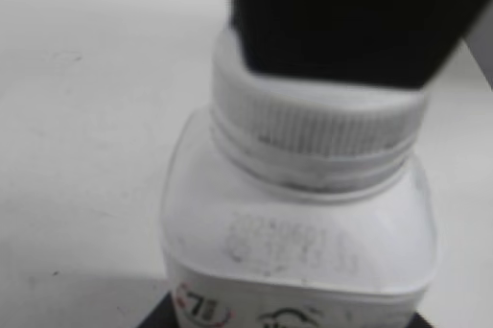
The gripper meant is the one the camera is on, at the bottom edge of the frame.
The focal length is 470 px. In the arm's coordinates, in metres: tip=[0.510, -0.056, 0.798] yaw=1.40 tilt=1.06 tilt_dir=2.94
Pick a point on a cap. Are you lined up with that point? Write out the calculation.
Cap: pixel (318, 113)
Where the gripper would land if lowered straight down: (281, 323)
Error right in the image ~ 0.000 m
Error up in the image ~ 0.003 m
Image right, in the arm's axes = (cos(yaw), sin(yaw)) = (cos(1.40), sin(1.40)) = (0.170, 0.985)
Image up, in the arm's axes = (-sin(yaw), cos(yaw)) = (-0.985, 0.170)
Move = error right * image right + error up * image up = 0.000 * (0.170, 0.985) + 0.003 * (-0.985, 0.170) = (-0.003, 0.001) m
Goal = tip + move = (0.510, -0.056) + (-0.003, 0.001) = (0.507, -0.055) m
Length of the move = sqrt((-0.003)**2 + 0.001**2) = 0.003 m
Lined up (within 0.02 m)? 0.003 < 0.02, so yes
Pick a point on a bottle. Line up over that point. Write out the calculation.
Bottle: pixel (299, 258)
Where the gripper would land if lowered straight down: (281, 323)
Error right in the image ~ 0.000 m
Error up in the image ~ -0.009 m, after correcting for the viewing angle (in raw pixels, the point is above the landing spot)
Image right, in the arm's axes = (cos(yaw), sin(yaw)) = (cos(1.40), sin(1.40)) = (0.170, 0.985)
Image up, in the arm's axes = (-sin(yaw), cos(yaw)) = (-0.985, 0.170)
Move = error right * image right + error up * image up = 0.000 * (0.170, 0.985) + (-0.009) * (-0.985, 0.170) = (0.009, -0.002) m
Goal = tip + move = (0.510, -0.056) + (0.009, -0.002) = (0.519, -0.058) m
Length of the move = sqrt(0.009**2 + (-0.002)**2) = 0.009 m
Lined up before the move (within 0.02 m)? 0.009 < 0.02, so yes
